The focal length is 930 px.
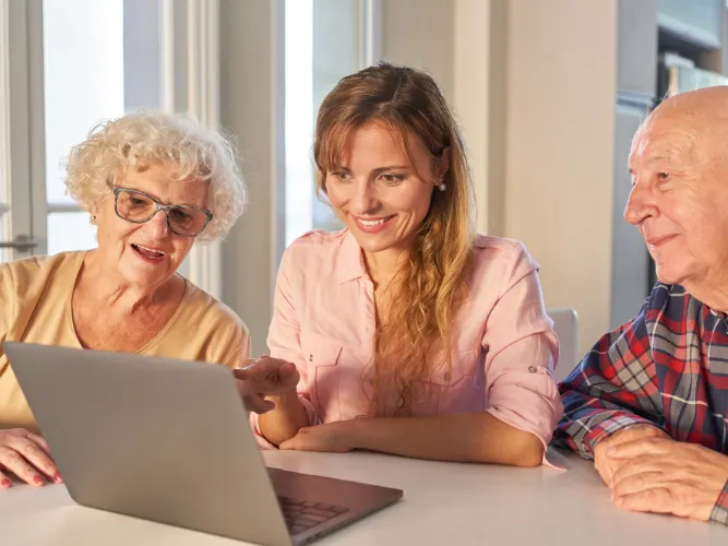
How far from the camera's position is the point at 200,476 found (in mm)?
987

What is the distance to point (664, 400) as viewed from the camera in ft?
4.60

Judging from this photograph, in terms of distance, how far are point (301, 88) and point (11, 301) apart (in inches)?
76.4

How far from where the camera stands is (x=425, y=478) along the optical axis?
4.07 feet

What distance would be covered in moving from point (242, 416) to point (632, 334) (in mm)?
820

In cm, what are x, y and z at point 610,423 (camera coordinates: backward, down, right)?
(-134, 22, 36)

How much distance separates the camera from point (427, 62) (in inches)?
163

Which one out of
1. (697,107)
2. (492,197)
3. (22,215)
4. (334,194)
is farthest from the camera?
(492,197)

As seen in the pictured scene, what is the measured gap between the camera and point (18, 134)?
266 centimetres

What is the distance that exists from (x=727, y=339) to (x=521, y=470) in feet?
1.16

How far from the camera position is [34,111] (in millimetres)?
2694

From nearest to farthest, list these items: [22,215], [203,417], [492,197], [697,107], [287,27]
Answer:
[203,417] < [697,107] < [22,215] < [287,27] < [492,197]

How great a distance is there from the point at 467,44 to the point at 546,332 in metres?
2.96

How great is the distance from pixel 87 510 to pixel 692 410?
86 cm

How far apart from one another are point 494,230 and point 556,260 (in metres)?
0.32

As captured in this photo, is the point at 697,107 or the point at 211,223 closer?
the point at 697,107

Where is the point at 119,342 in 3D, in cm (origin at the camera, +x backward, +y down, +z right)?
(-175, 13, -46)

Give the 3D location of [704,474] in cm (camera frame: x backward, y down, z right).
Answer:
(-112, 24, 41)

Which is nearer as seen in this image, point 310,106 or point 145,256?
point 145,256

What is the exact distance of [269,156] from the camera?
3286 mm

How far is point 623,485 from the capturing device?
1129mm

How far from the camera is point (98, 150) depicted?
176 centimetres

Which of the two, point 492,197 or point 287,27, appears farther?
point 492,197
